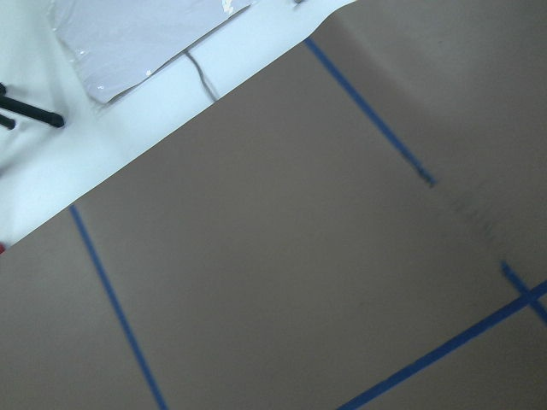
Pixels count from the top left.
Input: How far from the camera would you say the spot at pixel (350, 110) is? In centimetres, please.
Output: 48.6
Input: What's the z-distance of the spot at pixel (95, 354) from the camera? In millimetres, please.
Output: 493
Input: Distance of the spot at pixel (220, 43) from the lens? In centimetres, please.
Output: 68.7
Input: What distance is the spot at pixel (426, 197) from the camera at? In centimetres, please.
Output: 44.0
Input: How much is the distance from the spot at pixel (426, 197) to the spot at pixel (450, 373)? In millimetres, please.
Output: 182
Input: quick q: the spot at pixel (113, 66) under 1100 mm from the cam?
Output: Yes.
